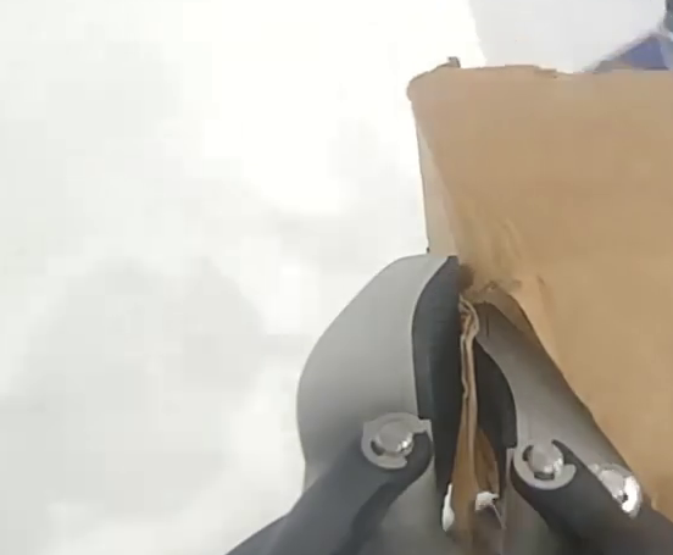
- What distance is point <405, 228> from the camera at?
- 513 millimetres.
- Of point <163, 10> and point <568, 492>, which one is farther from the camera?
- Point <163, 10>.
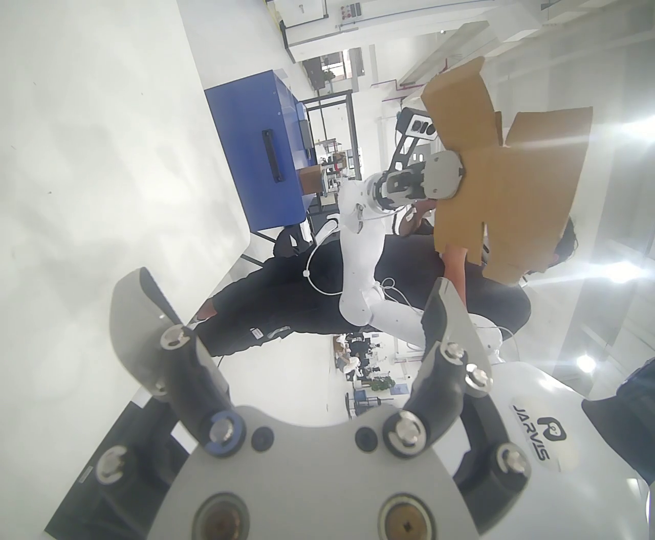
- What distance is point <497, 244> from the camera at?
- 264 millimetres.
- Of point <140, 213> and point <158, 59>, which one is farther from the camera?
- Point <158, 59>.
